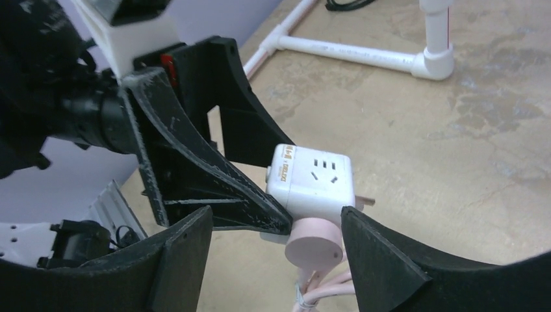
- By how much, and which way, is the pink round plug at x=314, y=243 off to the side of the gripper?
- For the pink round plug at x=314, y=243: 2.2 centimeters right.
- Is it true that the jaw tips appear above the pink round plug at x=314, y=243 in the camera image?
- Yes.
